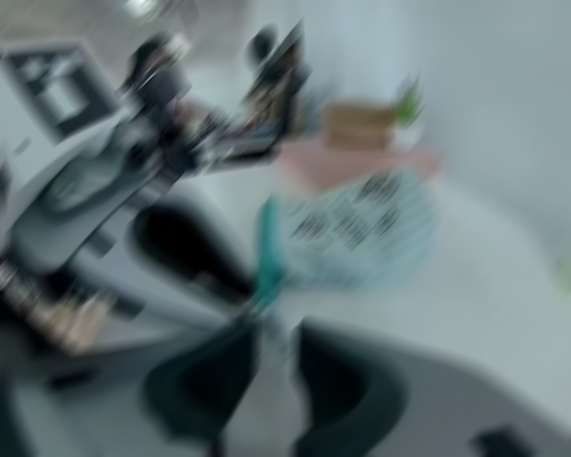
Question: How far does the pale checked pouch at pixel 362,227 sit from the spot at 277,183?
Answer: It comes to 22.2 cm.

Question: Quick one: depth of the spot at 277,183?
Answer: 35.5 cm, roughly.

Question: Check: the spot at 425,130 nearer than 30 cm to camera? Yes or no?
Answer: No

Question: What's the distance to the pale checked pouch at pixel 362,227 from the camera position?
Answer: That's 17.2 cm.

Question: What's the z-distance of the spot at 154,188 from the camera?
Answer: It's roughly 11.1 cm from the lens.

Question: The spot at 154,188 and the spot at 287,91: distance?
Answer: Approximately 54.0 cm.

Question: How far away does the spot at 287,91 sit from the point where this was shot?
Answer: That's 48.4 cm.

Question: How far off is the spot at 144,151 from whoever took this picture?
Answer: Approximately 8.8 cm.

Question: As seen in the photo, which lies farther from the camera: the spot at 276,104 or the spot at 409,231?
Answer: The spot at 276,104 lies farther out.

